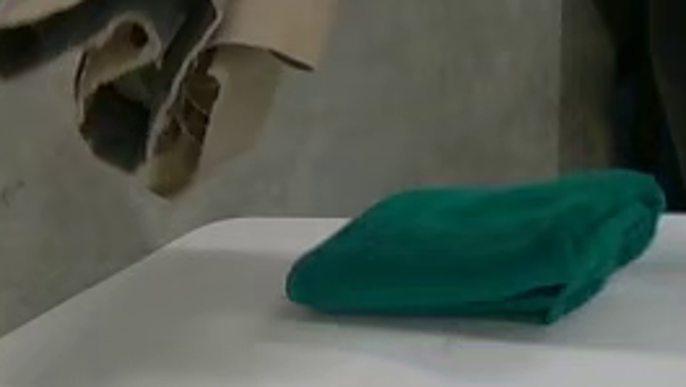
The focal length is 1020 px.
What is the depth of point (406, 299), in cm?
65.9
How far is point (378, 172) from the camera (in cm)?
128.2
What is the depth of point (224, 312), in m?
0.766
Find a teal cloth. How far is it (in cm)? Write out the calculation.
Location: (518, 250)
Endpoints: (290, 276), (650, 239)
Size in the image = √((650 − 290)² + (276 − 239)²) = 362 px
Actual size ≈ 23.9 cm
Distance = focal length × actual size / size in the image = 1020 × 23.9 / 362 = 67.3 cm
